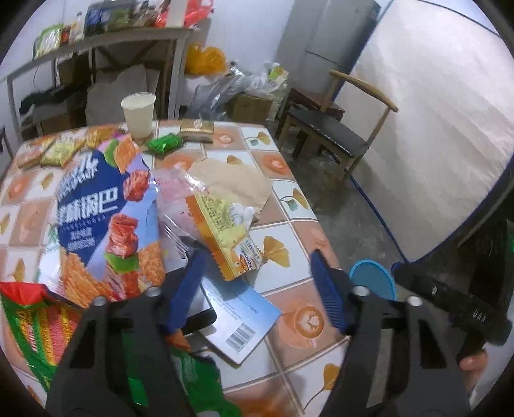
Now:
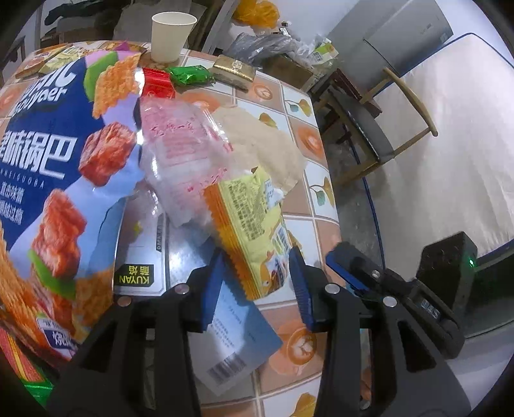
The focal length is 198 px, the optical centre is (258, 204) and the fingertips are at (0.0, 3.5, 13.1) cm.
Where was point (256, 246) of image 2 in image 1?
[224, 235]
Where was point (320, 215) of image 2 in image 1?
[294, 217]
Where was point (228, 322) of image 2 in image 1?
[233, 301]
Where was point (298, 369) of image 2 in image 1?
[311, 341]
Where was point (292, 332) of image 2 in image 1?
[295, 310]
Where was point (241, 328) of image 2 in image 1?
[243, 304]
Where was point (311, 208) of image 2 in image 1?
[285, 214]
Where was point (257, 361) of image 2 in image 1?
[263, 329]
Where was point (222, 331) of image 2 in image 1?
[229, 308]
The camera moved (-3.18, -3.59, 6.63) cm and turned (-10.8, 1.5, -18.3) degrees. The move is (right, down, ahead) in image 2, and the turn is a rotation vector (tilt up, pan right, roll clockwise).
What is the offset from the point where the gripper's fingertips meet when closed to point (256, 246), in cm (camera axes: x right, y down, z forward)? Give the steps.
Same point in image 1: (224, 235)
Lens distortion: small
With the camera's turn undone = (224, 235) rotated by (10.8, -1.5, 18.3) degrees = (217, 185)
Shift in y = 185 − 246 = -61 px
Pixels from centre = 185 − 204 = -19 px
Depth = (focal length × move down − pixels from centre × move ahead) ÷ shift = (198 × (-3.59) − (-19) × 6.63) ÷ (-61) = (-710.82 − (-125.97)) ÷ (-61) = -584.85 ÷ (-61) = 9.6 cm
Right of the camera = (x − centre x) × depth ÷ focal length = (256 − 258) × 9.6 ÷ 198 = -0.1 cm
Down from the camera = (y − centre y) × depth ÷ focal length = (246 − 204) × 9.6 ÷ 198 = 2.0 cm
Offset = (right, down, depth) − fingertips = (-0.1, 2.0, 9.6) − (0.0, 3.5, 13.1) = (-0.1, -1.5, -3.5) cm
Would the fingertips close on that exact spot? no
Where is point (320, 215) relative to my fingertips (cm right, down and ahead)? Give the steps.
Same point in image 1: (294, 217)
Lens distortion: too large to triangulate
Depth ≈ 25.6 cm
Right of the camera ≈ 8.3 cm
Down from the camera ≈ 1.5 cm
Offset = (right, down, depth) − fingertips = (8.3, 1.5, 25.6) − (0.0, 3.5, 13.1) = (8.3, -2.0, 12.5) cm
Would the fingertips close on that exact spot? no
